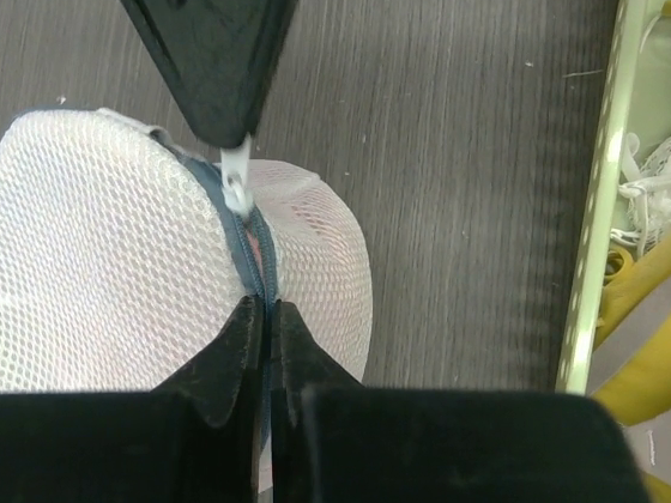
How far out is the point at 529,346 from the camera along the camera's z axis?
263 mm

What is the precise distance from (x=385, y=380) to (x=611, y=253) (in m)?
0.12

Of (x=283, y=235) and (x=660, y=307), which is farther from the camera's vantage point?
(x=660, y=307)

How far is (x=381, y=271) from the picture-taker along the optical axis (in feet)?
0.93

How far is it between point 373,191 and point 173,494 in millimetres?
263

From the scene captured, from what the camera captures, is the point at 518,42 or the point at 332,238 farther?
the point at 518,42

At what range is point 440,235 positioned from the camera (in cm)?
27.9

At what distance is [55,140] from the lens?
159mm

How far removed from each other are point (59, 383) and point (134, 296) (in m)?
0.06

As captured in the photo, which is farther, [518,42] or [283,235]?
[518,42]

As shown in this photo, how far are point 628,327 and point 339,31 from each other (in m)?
0.21

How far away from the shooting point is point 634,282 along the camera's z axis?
0.758 feet

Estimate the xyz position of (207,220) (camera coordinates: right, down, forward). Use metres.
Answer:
(-0.036, -0.009, 0.144)

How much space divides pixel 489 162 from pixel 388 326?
3.93 inches

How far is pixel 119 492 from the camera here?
29 mm

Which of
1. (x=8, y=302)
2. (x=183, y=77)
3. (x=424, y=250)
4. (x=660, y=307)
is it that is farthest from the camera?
(x=424, y=250)

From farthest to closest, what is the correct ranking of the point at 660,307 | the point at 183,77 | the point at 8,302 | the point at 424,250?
the point at 424,250, the point at 660,307, the point at 8,302, the point at 183,77

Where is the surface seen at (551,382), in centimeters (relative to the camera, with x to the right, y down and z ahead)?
(10.2, 6.2, 25.9)

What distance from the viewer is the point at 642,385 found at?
0.734ft

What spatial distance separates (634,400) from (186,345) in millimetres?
183

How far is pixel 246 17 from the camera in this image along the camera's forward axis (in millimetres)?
107

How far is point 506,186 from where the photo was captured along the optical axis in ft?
0.90

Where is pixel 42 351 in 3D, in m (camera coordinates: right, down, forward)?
(-0.109, 0.037, 0.181)
